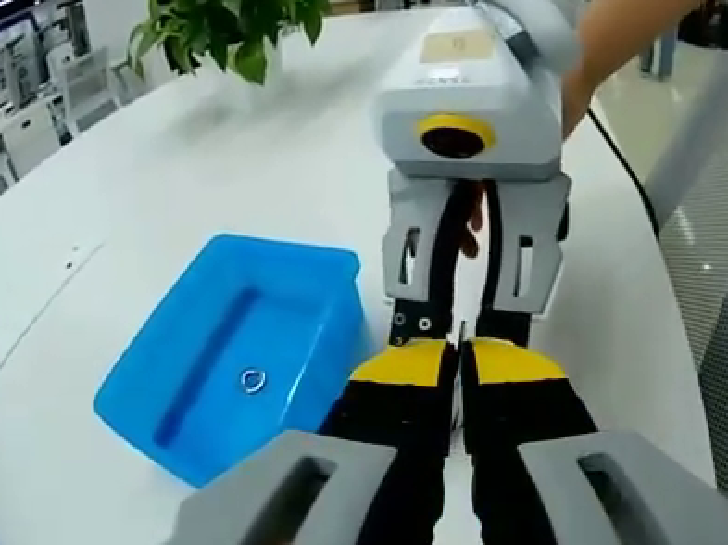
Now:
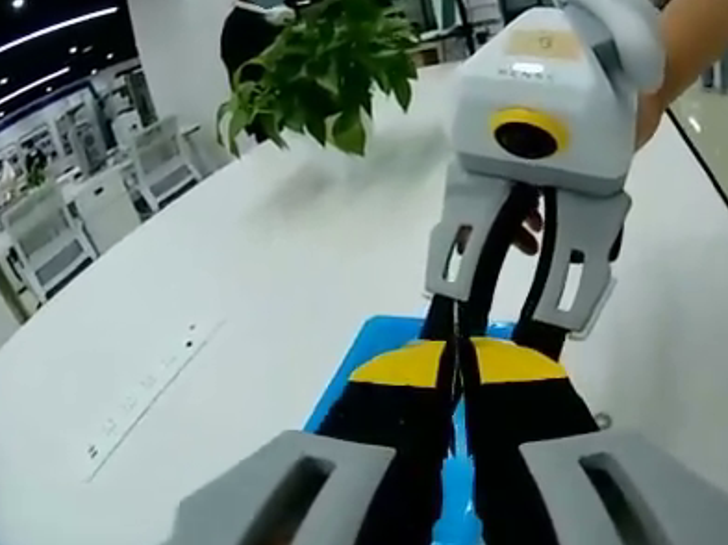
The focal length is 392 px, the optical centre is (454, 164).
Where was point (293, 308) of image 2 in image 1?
[166, 231]
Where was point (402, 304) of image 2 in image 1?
[266, 232]
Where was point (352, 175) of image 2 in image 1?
[256, 106]
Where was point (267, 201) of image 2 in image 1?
[170, 129]
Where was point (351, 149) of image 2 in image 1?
[252, 77]
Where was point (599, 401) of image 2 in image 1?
hidden
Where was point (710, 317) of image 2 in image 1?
[594, 279]
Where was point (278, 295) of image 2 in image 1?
[156, 218]
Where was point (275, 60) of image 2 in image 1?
out of view
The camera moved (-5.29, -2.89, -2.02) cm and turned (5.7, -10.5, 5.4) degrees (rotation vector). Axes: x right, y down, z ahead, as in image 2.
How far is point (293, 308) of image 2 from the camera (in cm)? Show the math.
Same point in image 1: (166, 231)
Lens distortion: too large to triangulate
Estimated depth ≈ 38.9 cm
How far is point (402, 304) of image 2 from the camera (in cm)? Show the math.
Same point in image 1: (266, 232)
Lens distortion: too large to triangulate
Estimated depth ≈ 37.0 cm
